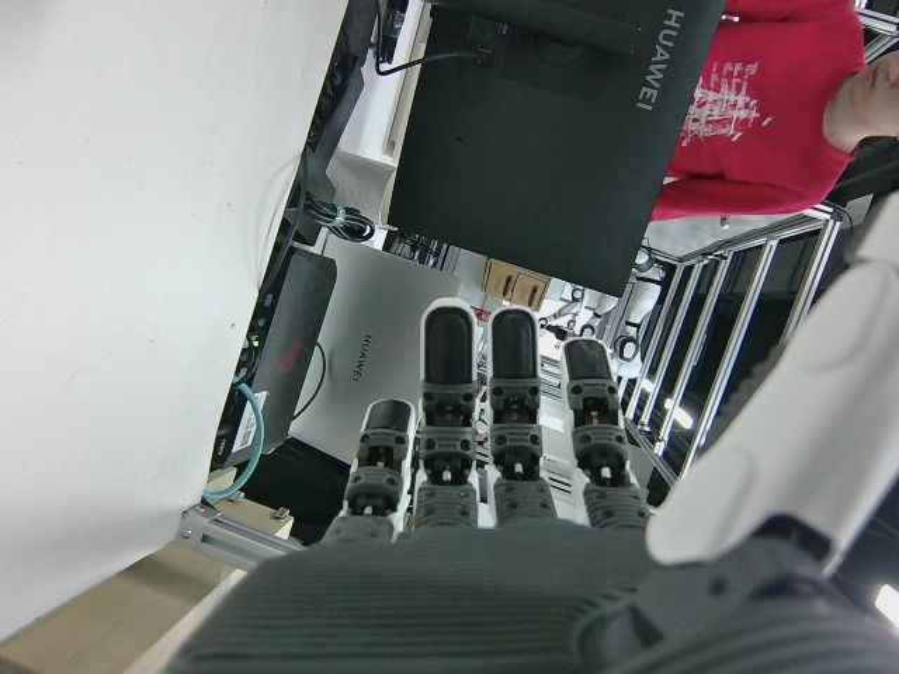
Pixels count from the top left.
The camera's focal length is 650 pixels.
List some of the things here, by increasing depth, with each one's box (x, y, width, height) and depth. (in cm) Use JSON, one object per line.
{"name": "teal cable", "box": [202, 383, 62, 118], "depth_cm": 70.2}
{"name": "black Huawei monitor", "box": [389, 0, 334, 295], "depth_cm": 76.7}
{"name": "black cable bundle", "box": [303, 194, 72, 49], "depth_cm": 76.7}

